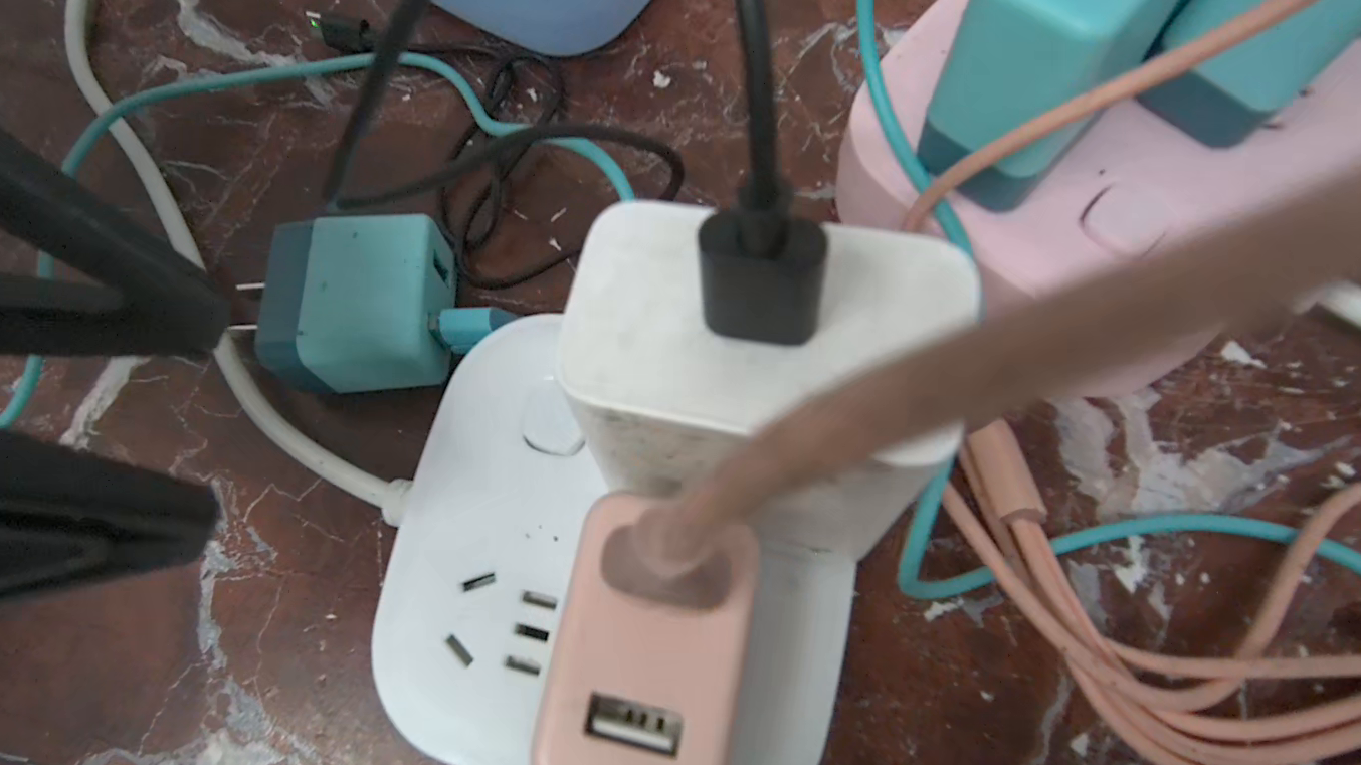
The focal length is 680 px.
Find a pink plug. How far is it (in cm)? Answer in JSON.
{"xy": [645, 685], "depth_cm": 9.0}
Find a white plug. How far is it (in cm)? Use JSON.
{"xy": [655, 373], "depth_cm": 9.2}
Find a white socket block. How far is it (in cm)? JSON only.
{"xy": [479, 685], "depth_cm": 14.0}
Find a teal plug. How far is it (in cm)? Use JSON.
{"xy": [354, 310], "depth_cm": 17.6}
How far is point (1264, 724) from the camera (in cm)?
13.4
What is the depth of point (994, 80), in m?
0.13
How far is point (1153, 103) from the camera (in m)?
0.15
